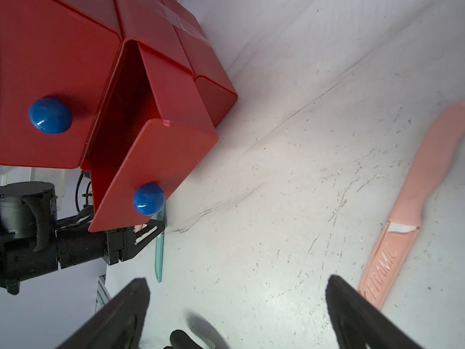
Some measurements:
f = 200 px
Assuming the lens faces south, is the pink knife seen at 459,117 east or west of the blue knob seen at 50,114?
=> west
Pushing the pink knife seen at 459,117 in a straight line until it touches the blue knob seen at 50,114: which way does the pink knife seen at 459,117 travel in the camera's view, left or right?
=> left
